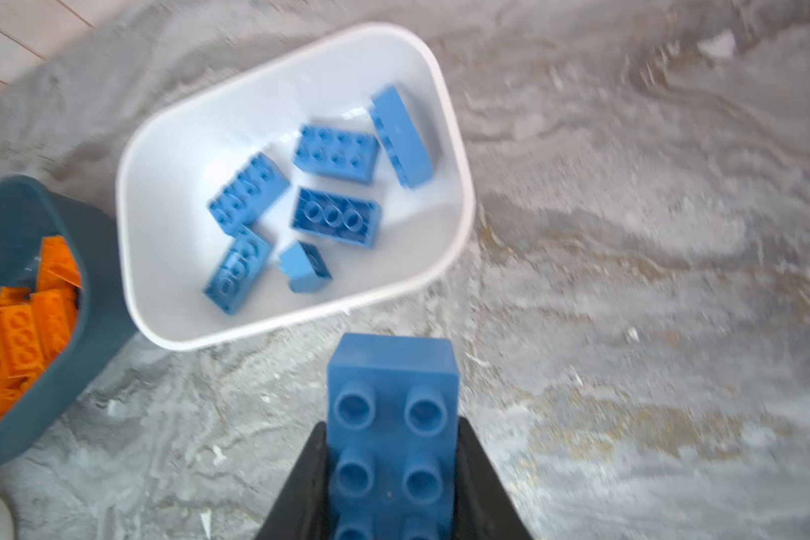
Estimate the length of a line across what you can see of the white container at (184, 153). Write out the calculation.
Real size ≈ 24.5 cm
Opposite edges: (118, 236), (460, 136)
Size in the image = √((460 − 118)² + (236 − 136)²) = 356 px
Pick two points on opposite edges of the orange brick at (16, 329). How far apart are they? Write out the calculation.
Real size ≈ 6.2 cm
Opposite edges: (10, 306), (27, 373)
Size in the image = √((27 − 10)² + (373 − 306)²) = 69 px
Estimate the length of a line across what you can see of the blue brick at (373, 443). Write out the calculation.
Real size ≈ 3.0 cm
Opposite edges: (327, 443), (456, 444)
Size in the image = √((456 − 327)² + (444 − 443)²) = 129 px
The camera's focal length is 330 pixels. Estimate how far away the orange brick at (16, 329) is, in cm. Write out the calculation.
Depth = focal length × real size / size in the image = 330 × 6.2 / 69 = 29.7 cm
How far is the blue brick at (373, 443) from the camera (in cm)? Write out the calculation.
Depth = focal length × real size / size in the image = 330 × 3.0 / 129 = 7.7 cm
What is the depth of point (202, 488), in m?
0.275
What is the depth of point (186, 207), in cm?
29.3
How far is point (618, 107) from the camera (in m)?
0.238
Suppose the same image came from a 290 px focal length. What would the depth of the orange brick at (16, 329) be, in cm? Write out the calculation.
Depth = focal length × real size / size in the image = 290 × 6.2 / 69 = 26.1 cm
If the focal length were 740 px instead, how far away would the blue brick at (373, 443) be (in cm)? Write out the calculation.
Depth = focal length × real size / size in the image = 740 × 3.0 / 129 = 17.2 cm
